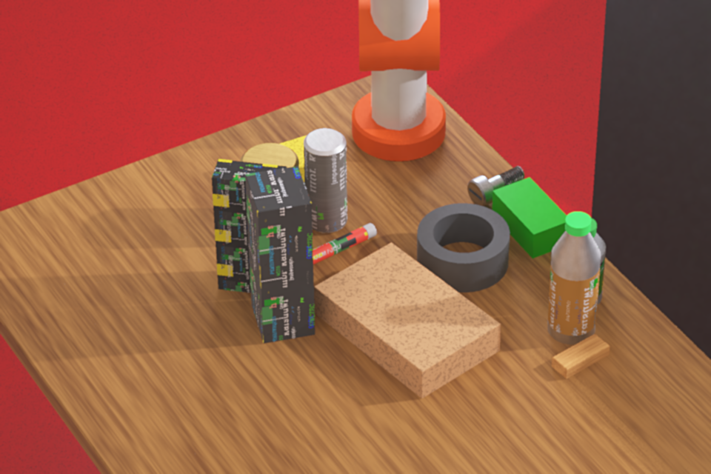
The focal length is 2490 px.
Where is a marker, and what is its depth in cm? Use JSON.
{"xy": [344, 242], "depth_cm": 312.7}
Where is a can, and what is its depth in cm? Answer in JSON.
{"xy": [326, 179], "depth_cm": 310.1}
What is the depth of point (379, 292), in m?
3.012
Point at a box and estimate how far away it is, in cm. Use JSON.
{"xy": [406, 319], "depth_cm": 297.4}
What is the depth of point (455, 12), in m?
4.654
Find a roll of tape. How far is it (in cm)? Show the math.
Location: (468, 230)
Opposite edges: (417, 247), (508, 247)
Size in the image = 508 − 417 = 91 px
Real size ≈ 11.2 cm
Distance from the camera = focal length × real size / size in the image = 2490 × 11.2 / 91 = 306.5 cm
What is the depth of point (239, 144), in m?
3.304
